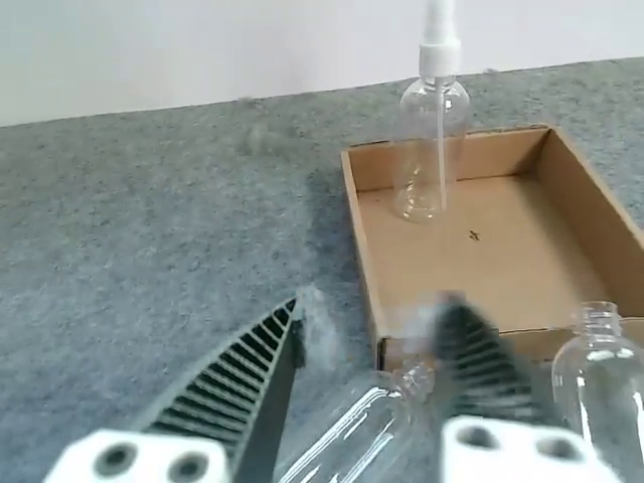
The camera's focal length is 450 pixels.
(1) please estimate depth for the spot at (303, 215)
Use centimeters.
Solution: Depth: 33.5 centimeters.
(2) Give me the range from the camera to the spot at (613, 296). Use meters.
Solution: Maybe 0.270 meters.
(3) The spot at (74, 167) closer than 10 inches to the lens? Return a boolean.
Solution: false
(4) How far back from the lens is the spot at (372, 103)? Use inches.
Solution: 16.9 inches or so.
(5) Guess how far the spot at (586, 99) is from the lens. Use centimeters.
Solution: Roughly 41.1 centimeters.
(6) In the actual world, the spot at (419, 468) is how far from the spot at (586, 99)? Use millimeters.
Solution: About 361 millimeters.
